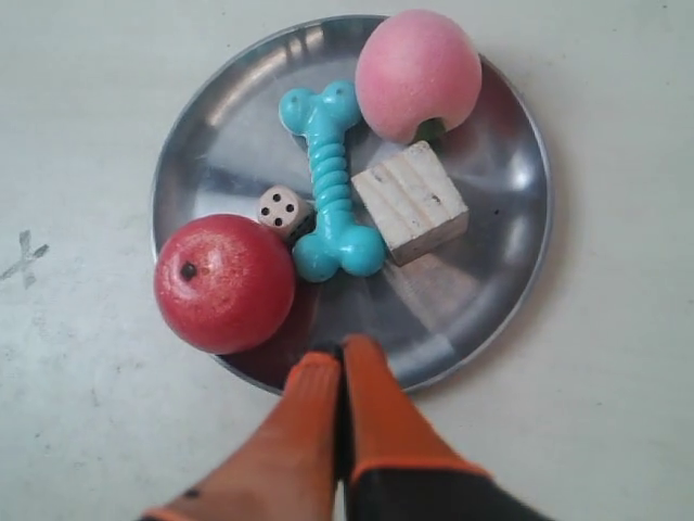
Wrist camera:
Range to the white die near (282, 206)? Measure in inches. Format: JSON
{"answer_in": 13.0}

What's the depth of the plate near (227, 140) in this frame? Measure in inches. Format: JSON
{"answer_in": 15.2}

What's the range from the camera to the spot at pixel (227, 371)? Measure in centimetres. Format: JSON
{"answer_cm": 34.3}

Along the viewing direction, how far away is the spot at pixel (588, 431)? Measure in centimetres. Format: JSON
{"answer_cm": 29.8}

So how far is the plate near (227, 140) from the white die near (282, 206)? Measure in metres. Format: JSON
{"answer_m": 0.088}

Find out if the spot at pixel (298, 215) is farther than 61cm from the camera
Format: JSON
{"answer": false}

